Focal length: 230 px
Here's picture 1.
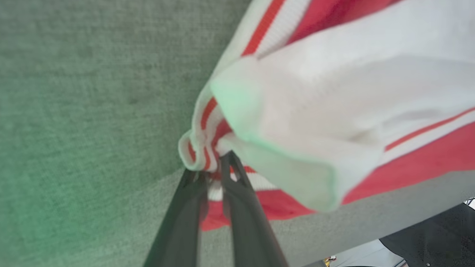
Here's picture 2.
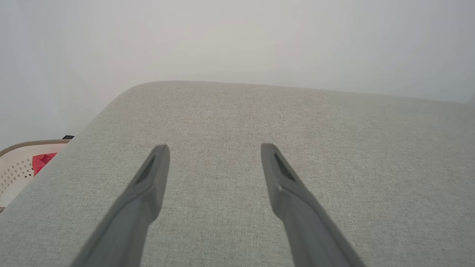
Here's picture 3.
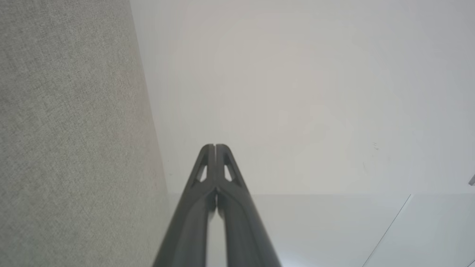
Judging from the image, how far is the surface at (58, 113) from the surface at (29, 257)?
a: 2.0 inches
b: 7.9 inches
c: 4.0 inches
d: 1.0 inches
c
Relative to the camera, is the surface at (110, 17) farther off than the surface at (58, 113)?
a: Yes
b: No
a
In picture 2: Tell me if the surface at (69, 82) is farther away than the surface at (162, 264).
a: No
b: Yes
b
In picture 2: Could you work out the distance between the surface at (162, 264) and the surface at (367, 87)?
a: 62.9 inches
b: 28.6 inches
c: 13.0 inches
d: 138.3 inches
b
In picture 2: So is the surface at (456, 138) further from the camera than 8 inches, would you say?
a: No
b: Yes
b
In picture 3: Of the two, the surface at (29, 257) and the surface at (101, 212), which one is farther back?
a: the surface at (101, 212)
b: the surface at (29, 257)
a
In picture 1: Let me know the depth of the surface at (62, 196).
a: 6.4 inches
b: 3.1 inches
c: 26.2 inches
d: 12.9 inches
b
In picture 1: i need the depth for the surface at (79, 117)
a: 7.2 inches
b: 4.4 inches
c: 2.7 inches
c
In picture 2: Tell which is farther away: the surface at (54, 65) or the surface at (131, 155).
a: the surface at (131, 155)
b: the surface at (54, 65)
b
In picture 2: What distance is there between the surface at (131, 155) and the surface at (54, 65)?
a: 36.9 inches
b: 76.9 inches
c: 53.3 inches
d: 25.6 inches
d
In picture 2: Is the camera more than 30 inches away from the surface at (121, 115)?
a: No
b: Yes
a
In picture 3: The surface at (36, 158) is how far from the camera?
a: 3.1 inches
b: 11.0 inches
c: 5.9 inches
c
